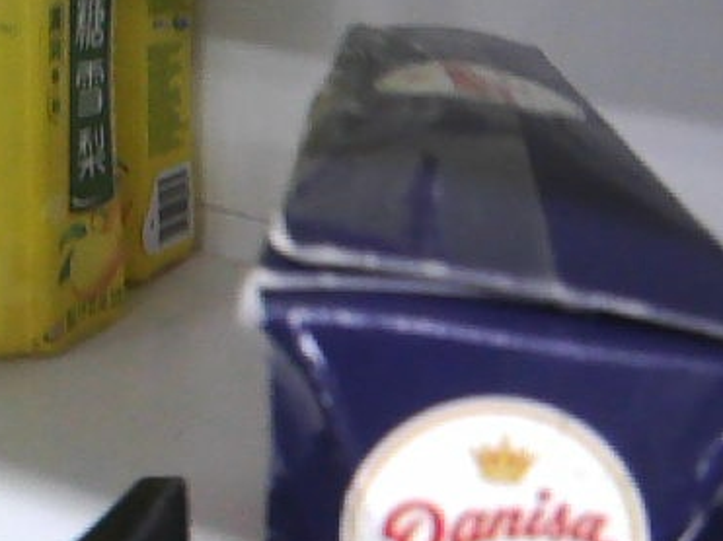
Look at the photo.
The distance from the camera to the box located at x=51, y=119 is 0.28 m.
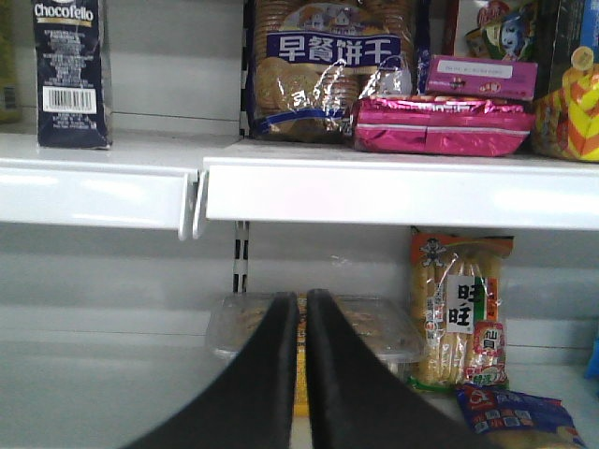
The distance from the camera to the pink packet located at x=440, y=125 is 0.33 m.
